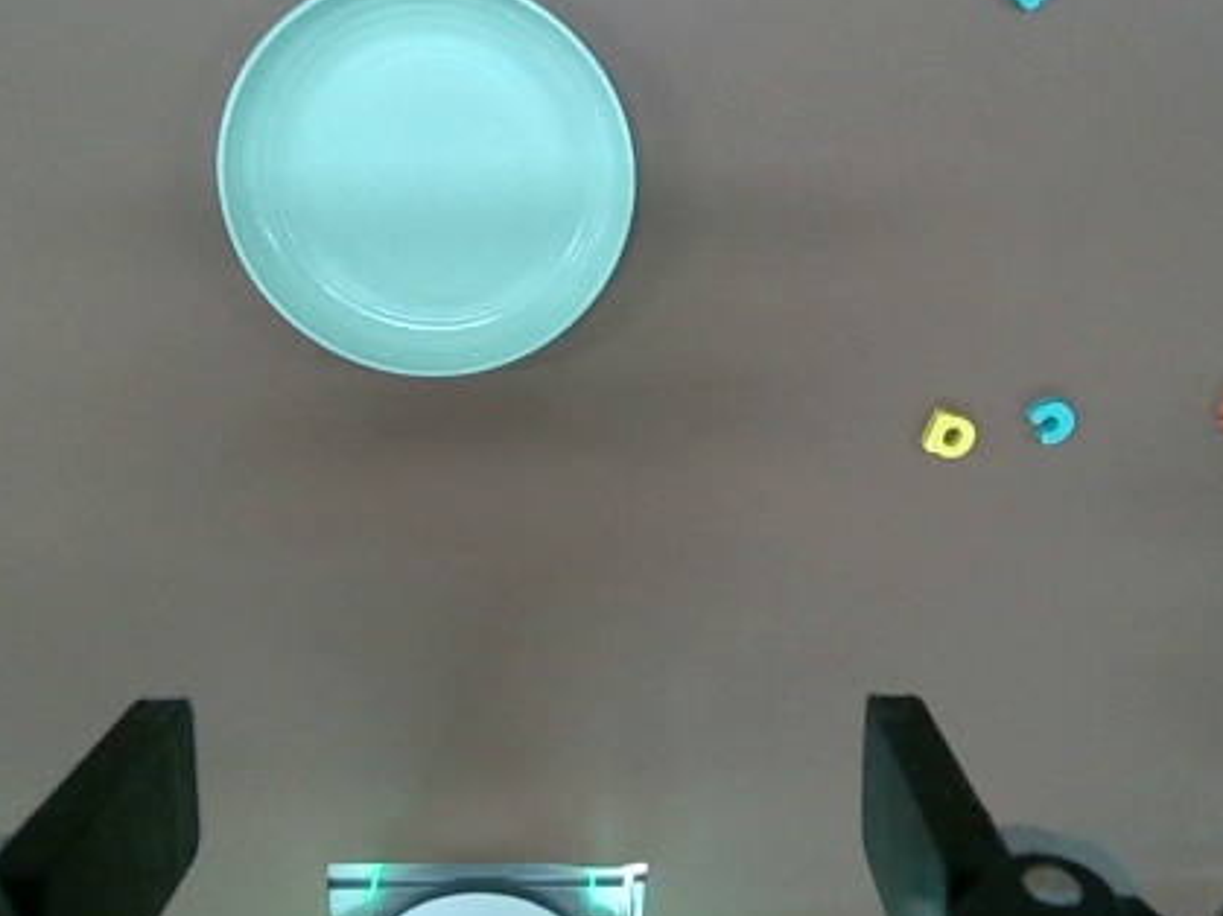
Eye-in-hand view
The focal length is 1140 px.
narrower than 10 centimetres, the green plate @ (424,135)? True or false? False.
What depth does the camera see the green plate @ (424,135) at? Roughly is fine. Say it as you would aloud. Fifty-five centimetres.
